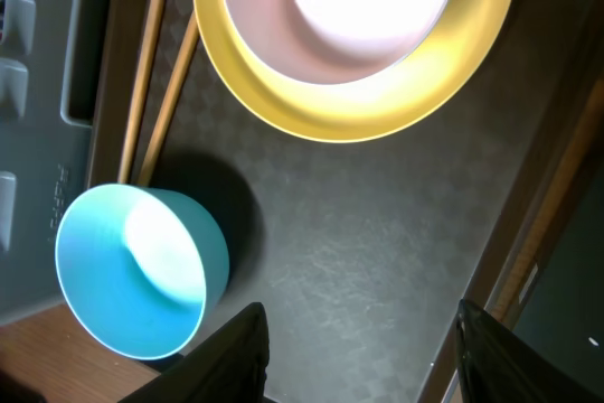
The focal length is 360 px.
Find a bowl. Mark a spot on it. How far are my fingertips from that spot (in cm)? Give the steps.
Where the fingertips would meet: at (353, 333), depth ~ 9.5 cm
Bowl: at (142, 253), depth ~ 28.6 cm
Forward = object depth - fingertip depth = 28.6 - 9.5 = 19.1 cm
Right of the fingertips ~ -16.8 cm
Down from the fingertips ~ 0.8 cm
Total distance = sqrt(forward**2 + right**2 + down**2) = sqrt(19.1**2 + (-16.8)**2 + 0.8**2) = 25.4 cm
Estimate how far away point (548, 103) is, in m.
0.202
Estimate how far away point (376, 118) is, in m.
0.218
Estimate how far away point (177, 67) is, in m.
0.247
